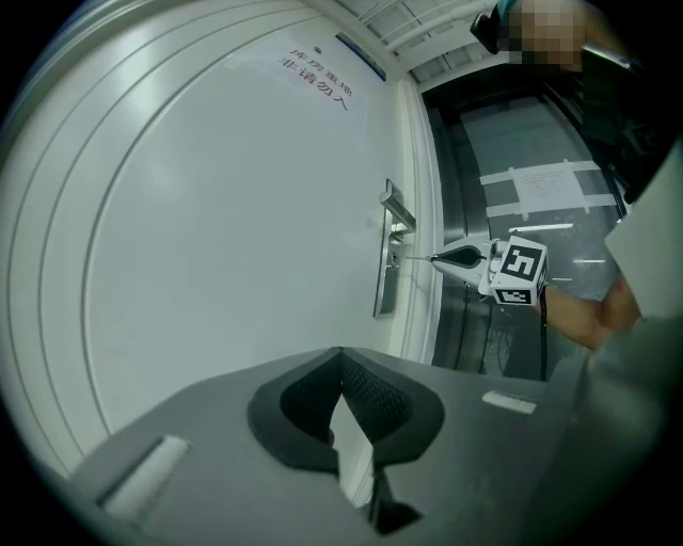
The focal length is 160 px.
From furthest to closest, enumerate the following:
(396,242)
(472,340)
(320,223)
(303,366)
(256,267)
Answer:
(472,340), (396,242), (320,223), (256,267), (303,366)

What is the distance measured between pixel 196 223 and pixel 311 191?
162 millimetres

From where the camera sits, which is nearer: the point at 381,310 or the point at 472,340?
the point at 381,310

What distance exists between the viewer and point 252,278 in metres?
0.179

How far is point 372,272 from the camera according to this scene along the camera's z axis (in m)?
0.324

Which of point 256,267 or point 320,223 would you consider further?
point 320,223

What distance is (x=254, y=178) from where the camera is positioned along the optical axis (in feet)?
0.577

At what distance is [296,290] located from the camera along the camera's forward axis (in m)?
0.216

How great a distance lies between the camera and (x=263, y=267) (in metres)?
0.187

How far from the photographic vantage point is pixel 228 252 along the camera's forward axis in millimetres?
161

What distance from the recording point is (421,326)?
38.1 cm

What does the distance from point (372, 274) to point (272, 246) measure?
0.664 ft

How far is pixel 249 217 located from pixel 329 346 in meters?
0.225

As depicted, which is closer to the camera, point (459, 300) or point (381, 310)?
point (381, 310)

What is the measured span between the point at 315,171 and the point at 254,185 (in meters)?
0.104

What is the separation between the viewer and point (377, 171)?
1.127 feet

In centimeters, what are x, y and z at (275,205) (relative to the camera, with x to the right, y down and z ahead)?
(-9.0, -8.7, 19.7)

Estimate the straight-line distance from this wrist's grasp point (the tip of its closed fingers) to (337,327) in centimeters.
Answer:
16.1

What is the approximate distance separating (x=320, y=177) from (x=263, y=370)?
0.878 feet

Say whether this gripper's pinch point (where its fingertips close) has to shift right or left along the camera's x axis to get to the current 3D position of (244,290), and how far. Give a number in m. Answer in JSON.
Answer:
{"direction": "left", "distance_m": 0.125}

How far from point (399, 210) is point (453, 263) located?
14.1cm

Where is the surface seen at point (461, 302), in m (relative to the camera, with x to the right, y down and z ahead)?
(0.470, 0.130, 0.552)

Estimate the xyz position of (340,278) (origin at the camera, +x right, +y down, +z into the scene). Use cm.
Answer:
(-0.5, 1.5, 26.9)

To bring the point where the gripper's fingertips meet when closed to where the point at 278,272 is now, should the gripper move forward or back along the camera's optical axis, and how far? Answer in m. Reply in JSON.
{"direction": "forward", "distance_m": 0.090}

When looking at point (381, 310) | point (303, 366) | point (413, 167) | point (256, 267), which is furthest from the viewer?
point (413, 167)

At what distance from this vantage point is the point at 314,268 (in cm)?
23.6

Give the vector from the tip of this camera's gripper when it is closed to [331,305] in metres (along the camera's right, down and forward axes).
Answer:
(-0.028, 0.004, 0.145)
